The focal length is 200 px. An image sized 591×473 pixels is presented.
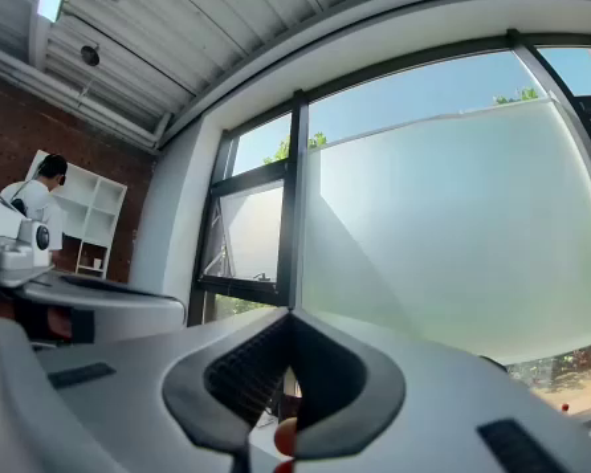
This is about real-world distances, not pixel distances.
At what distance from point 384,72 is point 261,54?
916 mm

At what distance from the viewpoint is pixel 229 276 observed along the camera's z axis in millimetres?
1757

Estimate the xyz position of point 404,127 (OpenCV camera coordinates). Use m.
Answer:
(0.622, -0.600, 0.938)

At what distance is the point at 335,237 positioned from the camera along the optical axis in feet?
3.494

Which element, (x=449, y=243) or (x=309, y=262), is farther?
(x=309, y=262)

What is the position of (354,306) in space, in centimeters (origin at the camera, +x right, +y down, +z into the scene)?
(28.4, 34.5, 93.7)

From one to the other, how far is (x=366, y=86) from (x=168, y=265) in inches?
77.36

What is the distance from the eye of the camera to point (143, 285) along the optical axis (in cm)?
155.2

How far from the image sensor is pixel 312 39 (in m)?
0.985

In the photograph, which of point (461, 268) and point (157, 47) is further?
point (157, 47)

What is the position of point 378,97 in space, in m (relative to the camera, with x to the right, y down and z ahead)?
(0.555, -0.908, 1.072)

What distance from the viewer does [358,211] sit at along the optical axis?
3.346 feet

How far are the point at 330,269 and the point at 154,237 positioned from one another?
157.7cm

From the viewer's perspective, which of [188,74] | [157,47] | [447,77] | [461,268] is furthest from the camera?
[188,74]

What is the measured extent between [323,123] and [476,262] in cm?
124.6

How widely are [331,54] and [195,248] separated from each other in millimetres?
1811

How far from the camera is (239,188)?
1.518 meters

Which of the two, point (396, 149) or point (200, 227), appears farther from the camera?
point (200, 227)

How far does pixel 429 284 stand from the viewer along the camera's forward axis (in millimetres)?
770

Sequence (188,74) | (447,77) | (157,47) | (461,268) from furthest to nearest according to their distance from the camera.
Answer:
(188,74) > (157,47) > (447,77) > (461,268)

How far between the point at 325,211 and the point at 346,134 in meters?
0.534

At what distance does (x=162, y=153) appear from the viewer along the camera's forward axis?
2177 mm

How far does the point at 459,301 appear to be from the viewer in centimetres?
68.7
